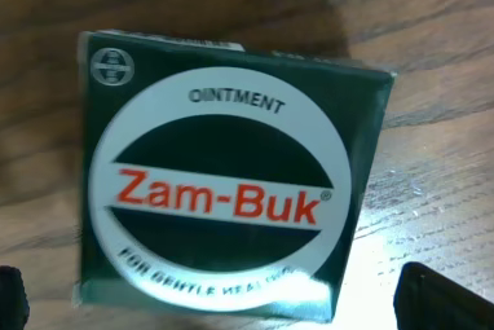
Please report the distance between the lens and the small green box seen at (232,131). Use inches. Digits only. 3.4
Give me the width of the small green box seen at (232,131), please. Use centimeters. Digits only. 6.0
